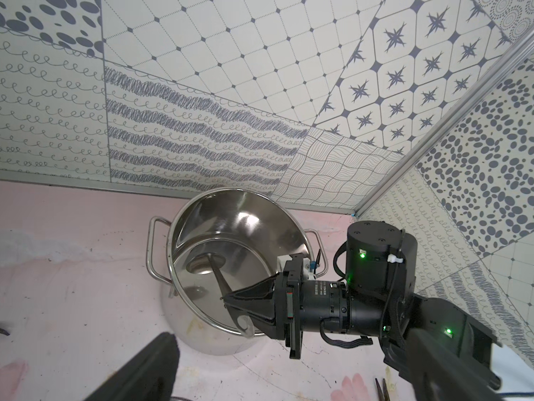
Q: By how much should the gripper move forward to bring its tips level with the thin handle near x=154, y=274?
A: 184 millimetres
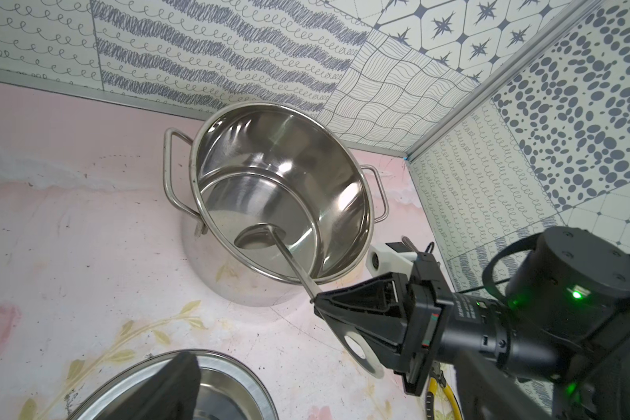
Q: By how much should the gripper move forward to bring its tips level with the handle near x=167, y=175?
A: 197 millimetres
